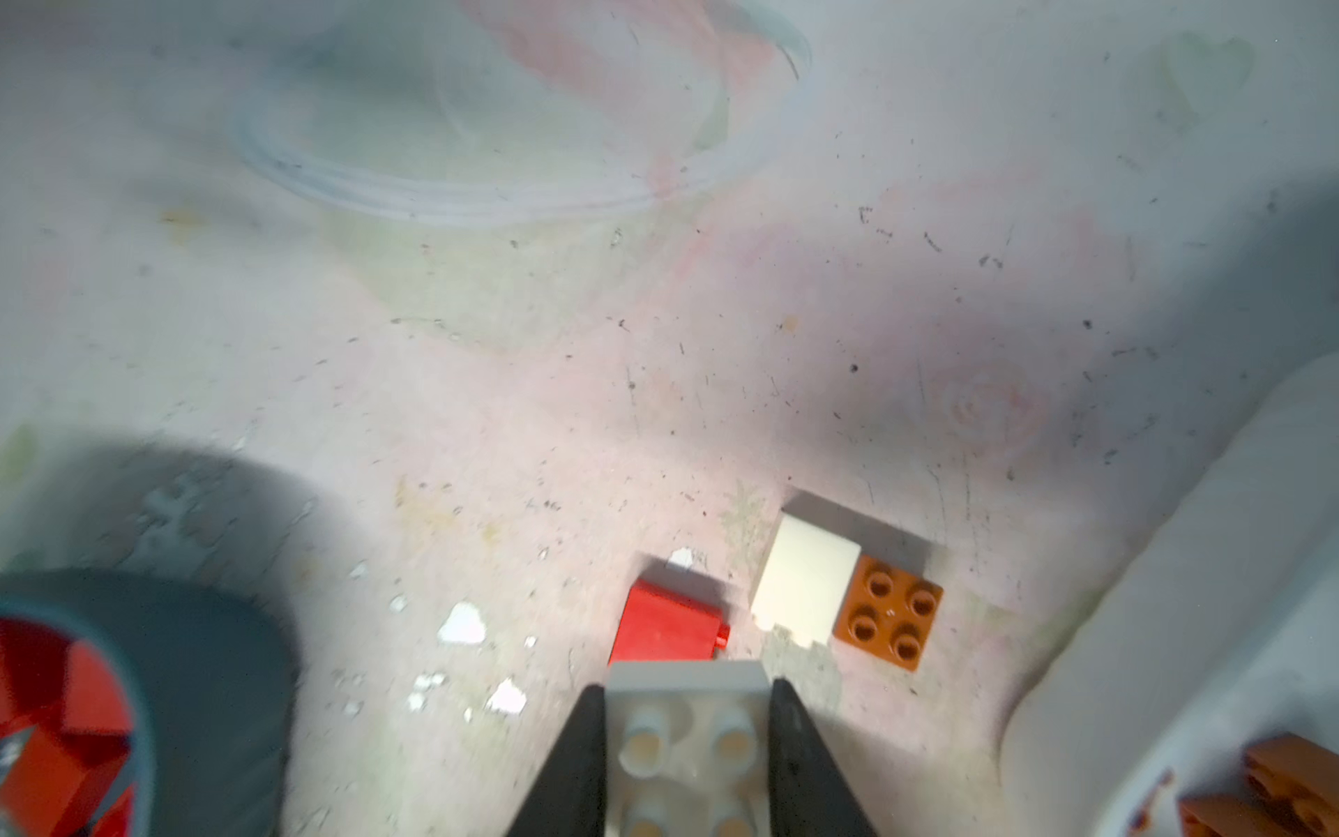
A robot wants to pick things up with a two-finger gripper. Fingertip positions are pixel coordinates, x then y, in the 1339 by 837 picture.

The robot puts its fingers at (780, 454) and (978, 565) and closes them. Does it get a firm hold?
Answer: No

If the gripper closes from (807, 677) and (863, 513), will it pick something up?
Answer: Yes

